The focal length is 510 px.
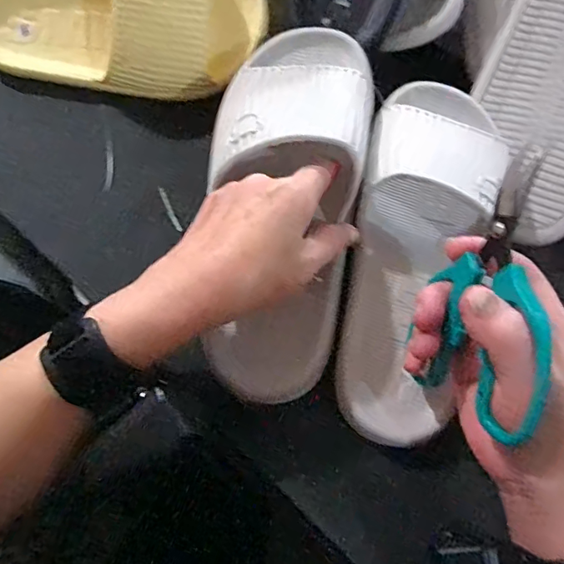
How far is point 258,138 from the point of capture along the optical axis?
32.2cm

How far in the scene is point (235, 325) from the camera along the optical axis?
342mm

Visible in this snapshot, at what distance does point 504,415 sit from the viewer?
0.25 meters

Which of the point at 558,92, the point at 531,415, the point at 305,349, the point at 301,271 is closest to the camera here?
the point at 531,415

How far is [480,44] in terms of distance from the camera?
1.443 feet

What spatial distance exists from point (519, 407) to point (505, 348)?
2.8cm

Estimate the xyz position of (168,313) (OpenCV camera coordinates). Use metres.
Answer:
(-0.059, 0.016, 0.268)

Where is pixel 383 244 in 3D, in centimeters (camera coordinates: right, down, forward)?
(7.0, -2.6, 35.3)

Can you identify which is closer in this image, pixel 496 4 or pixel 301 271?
pixel 301 271

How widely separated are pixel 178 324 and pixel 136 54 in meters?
0.26

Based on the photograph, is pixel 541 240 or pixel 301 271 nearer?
pixel 301 271

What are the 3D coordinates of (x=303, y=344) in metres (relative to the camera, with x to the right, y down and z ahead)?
(0.014, 0.042, 0.342)

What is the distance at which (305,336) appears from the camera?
0.34 m

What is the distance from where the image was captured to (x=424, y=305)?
11.15 inches

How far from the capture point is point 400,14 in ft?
1.39

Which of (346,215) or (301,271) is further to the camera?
(346,215)

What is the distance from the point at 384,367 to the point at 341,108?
17.2cm

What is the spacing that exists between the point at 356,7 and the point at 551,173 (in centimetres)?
20.3

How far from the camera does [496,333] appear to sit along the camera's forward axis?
0.24m

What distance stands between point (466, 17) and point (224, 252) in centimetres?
34.5

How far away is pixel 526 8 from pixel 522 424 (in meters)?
0.33

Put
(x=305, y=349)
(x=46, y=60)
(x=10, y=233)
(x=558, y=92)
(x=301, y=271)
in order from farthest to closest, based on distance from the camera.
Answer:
(x=10, y=233), (x=46, y=60), (x=558, y=92), (x=305, y=349), (x=301, y=271)

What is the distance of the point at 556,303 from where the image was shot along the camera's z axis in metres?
0.27
